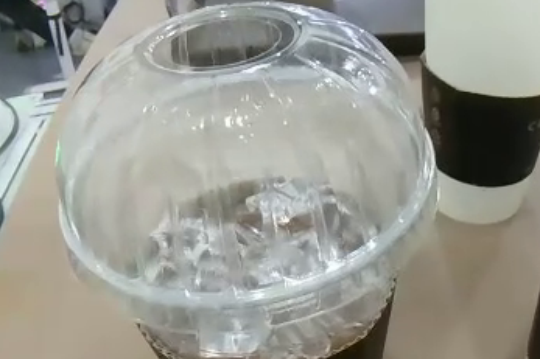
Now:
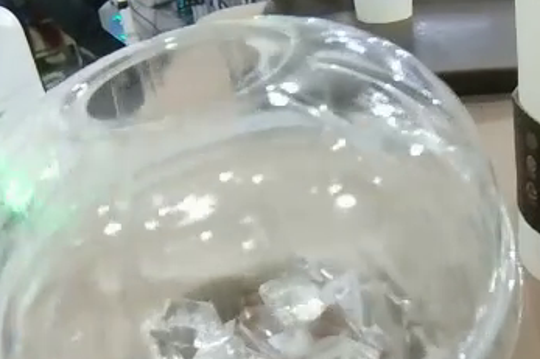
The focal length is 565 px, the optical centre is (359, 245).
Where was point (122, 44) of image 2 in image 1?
[39, 8]
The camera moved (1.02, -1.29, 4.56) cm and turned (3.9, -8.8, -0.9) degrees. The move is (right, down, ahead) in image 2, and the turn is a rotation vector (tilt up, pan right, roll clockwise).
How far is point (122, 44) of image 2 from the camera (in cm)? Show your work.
Same point in image 1: (39, 8)
Lens distortion: too large to triangulate
Depth by eye ≈ 266.1 cm
